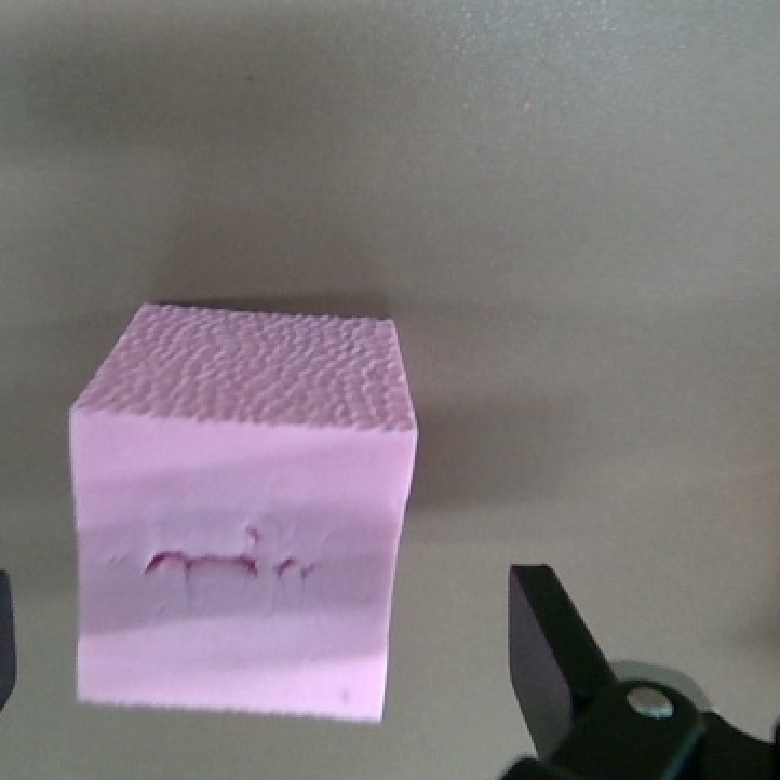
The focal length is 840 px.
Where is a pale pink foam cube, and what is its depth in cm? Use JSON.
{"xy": [247, 441], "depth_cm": 14.4}
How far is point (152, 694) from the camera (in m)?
0.159
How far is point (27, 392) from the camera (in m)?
0.205
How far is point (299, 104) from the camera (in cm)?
18.5
